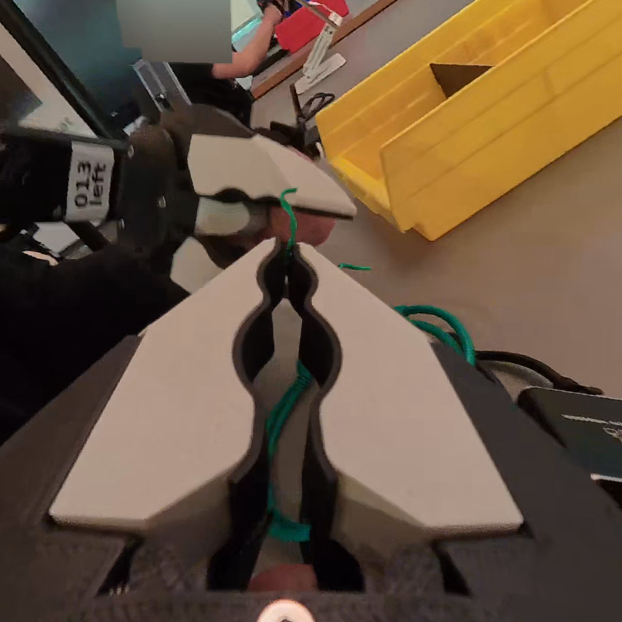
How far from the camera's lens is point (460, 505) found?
0.225ft

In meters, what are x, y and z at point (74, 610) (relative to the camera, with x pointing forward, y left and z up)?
(0.051, 0.025, -0.031)

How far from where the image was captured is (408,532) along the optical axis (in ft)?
0.22

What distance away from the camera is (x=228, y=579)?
27.9 centimetres

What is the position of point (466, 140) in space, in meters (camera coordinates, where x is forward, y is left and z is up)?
(0.384, -0.118, 0.133)

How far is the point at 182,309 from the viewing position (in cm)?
10.2

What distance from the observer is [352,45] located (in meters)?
1.56

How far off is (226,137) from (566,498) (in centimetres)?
19.0

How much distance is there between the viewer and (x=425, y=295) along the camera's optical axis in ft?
1.26

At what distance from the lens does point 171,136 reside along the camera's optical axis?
23.8 cm

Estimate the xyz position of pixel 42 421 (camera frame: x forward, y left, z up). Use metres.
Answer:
(0.076, 0.042, -0.017)

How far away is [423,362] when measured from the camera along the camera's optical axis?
0.09 m

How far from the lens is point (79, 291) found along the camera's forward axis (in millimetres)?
398
